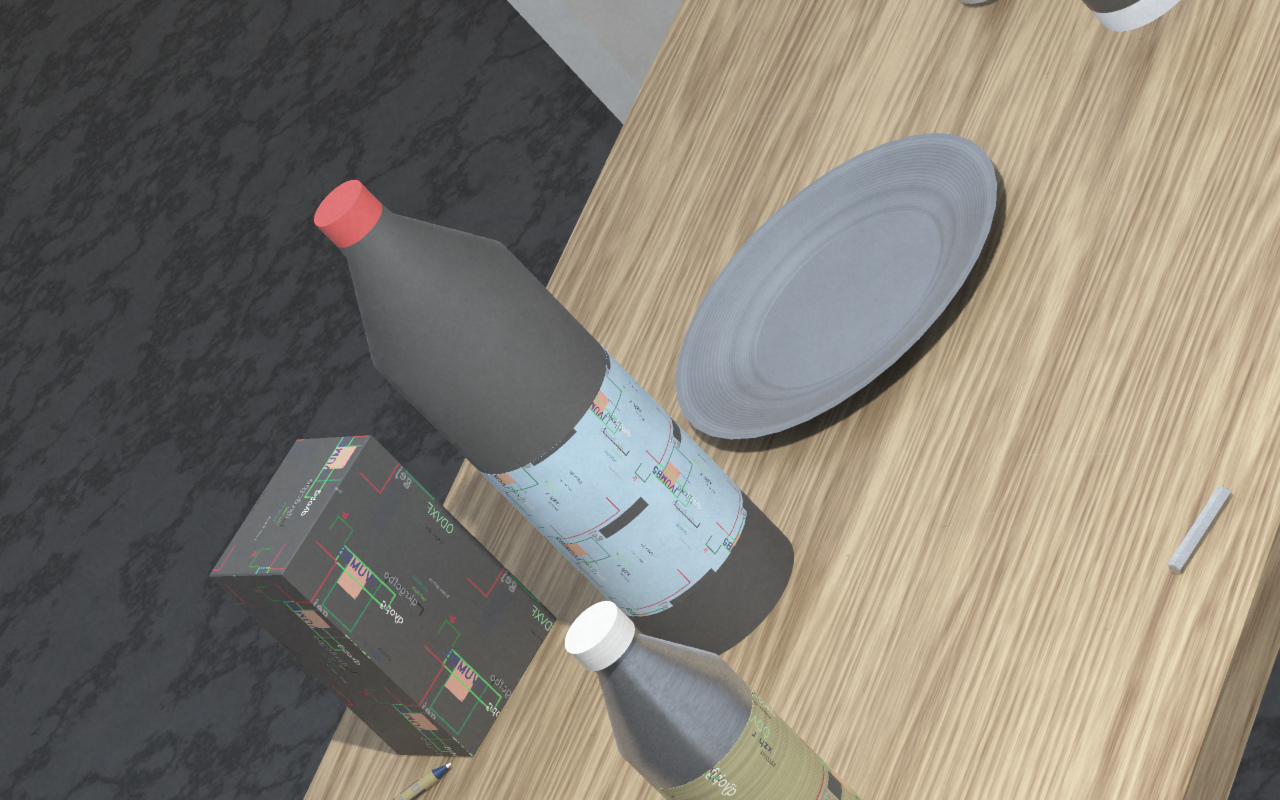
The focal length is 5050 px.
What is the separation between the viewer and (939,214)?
270.7 cm

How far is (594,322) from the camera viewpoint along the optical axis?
2890 mm

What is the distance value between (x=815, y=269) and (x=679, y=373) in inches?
3.69

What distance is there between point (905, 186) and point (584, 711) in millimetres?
351

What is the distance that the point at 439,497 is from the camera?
15.717 feet

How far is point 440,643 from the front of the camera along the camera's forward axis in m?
2.645

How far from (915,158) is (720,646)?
1.097 ft

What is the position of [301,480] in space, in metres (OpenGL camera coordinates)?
(-0.177, -0.042, -2.637)

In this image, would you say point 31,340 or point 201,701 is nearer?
point 201,701

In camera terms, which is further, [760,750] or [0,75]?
[0,75]

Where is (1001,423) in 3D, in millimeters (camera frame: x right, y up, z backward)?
(182, -12, -2541)

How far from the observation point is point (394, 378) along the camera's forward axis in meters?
2.477

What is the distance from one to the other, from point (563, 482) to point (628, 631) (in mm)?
245

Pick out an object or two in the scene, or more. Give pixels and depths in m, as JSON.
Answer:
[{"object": "bottle", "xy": [559, 426], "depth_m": 2.486}]

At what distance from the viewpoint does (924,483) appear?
255.0cm

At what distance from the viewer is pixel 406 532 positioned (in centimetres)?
263.4

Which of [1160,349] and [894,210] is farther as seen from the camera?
[894,210]

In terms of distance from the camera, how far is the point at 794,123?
2.894 metres
